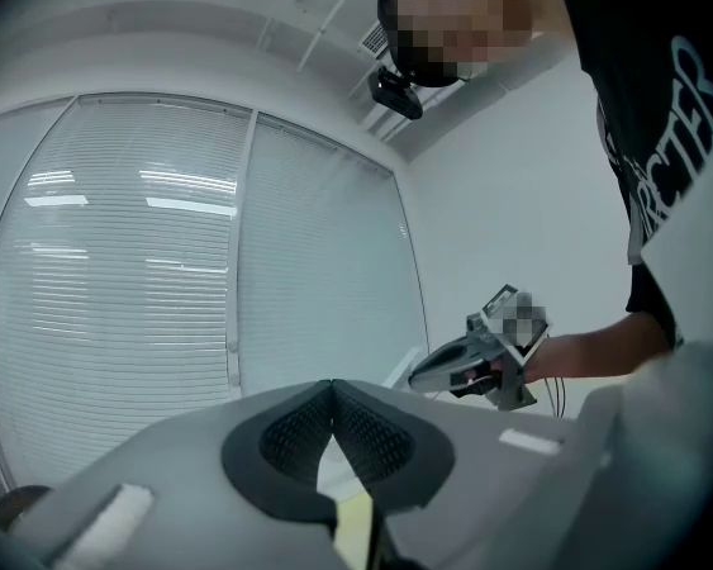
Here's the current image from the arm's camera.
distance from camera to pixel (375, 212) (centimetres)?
Its depth is about 115.8 centimetres.

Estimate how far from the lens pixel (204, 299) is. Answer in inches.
I'd say 18.8 inches.

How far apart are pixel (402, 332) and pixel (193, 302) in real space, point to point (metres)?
The distance is about 0.961 metres.

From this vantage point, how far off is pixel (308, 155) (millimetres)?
It's about 925 millimetres away.

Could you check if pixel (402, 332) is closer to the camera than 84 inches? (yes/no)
Yes.

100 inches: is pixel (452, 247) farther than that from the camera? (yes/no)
No.

